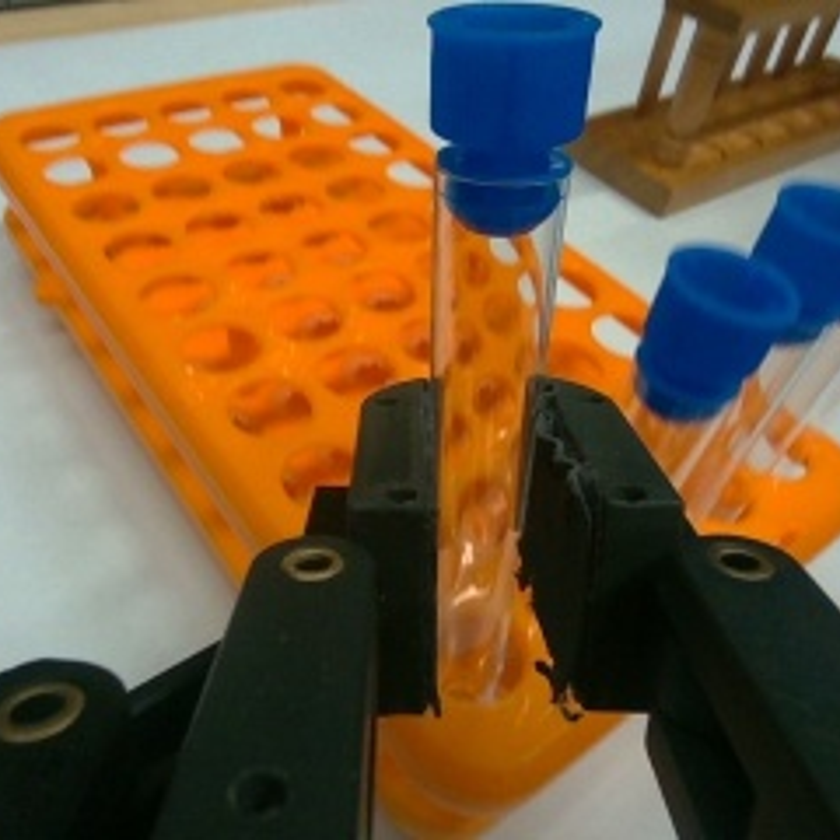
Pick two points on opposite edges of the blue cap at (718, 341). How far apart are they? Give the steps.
Real size ≈ 1.4 cm
Edges: (648, 315), (759, 357)
Size in pixels = √((759 - 648)² + (357 - 315)²) = 119 px
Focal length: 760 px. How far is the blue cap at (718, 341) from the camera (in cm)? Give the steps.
Depth = focal length × real size / size in pixels = 760 × 1.4 / 119 = 8.9 cm
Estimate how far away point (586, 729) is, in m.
0.109
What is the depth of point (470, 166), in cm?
6.8
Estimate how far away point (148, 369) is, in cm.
16.9
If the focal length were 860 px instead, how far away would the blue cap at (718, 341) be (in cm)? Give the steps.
Depth = focal length × real size / size in pixels = 860 × 1.4 / 119 = 10.1 cm
